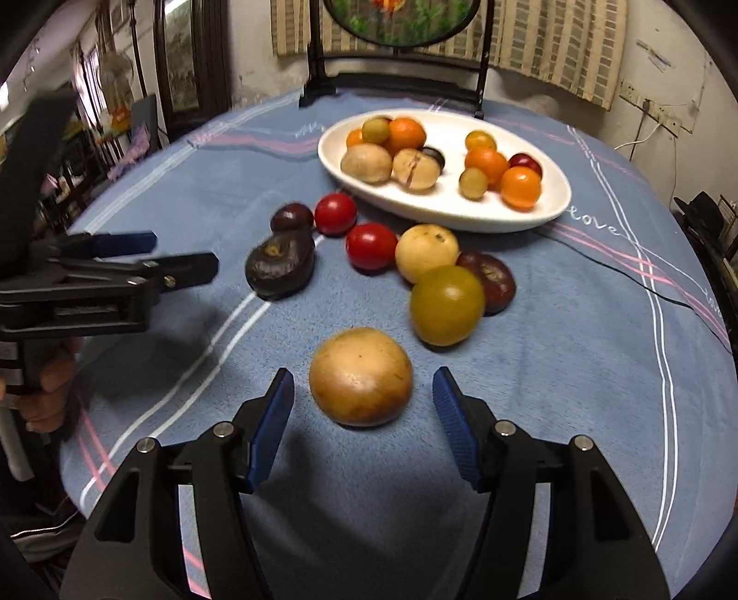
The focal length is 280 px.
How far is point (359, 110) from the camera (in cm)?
39.7
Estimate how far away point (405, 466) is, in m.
0.110
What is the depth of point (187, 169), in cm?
30.1
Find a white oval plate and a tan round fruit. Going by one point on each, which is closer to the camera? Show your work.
White oval plate: at (501, 219), depth ~ 16.6 cm
Tan round fruit: at (360, 378), depth ~ 10.8 cm
Compare the depths: 10.8 < 16.6
Answer: tan round fruit
